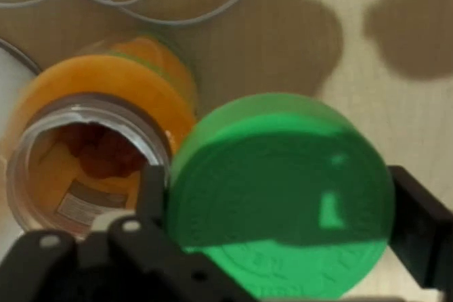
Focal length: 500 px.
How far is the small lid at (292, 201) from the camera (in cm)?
15.5
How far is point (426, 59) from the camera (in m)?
0.352
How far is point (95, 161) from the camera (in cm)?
28.6
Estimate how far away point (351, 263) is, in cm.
15.5
